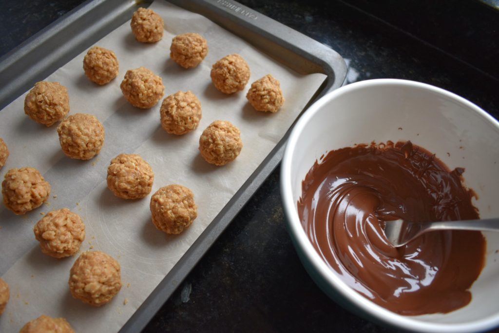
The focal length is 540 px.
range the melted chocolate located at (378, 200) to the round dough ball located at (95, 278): 17.3 centimetres
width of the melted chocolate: 11.2 centimetres
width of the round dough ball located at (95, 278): 3.2 centimetres
